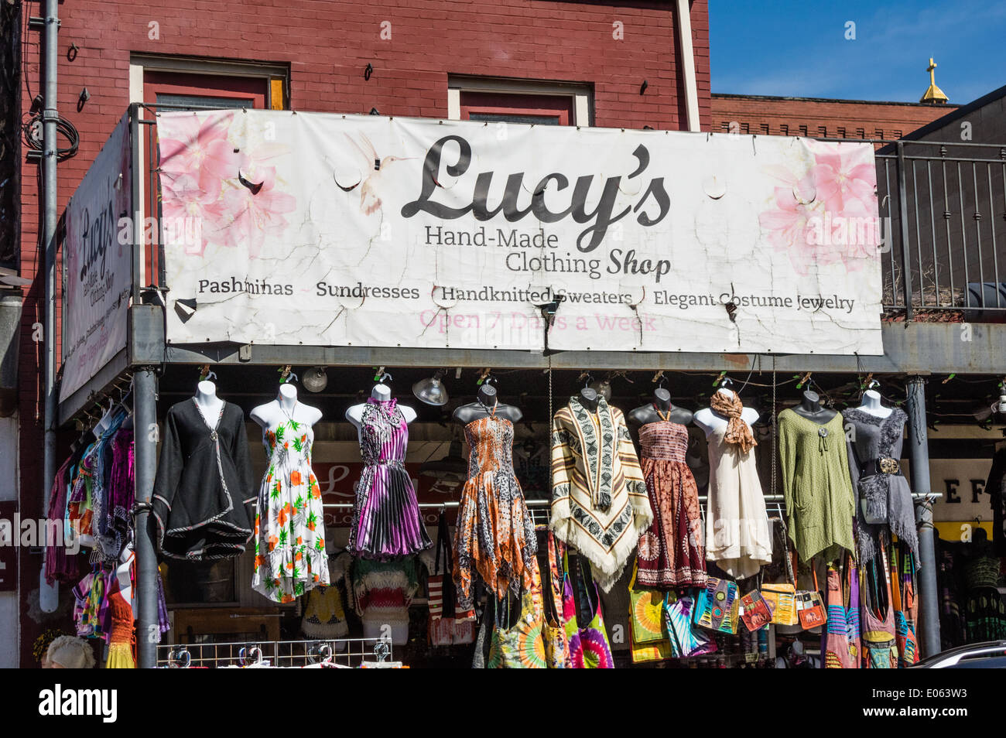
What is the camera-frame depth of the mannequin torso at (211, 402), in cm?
893.8
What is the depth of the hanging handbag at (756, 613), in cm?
978.1
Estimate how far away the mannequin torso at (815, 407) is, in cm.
999.2
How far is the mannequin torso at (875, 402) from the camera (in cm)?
1016.4
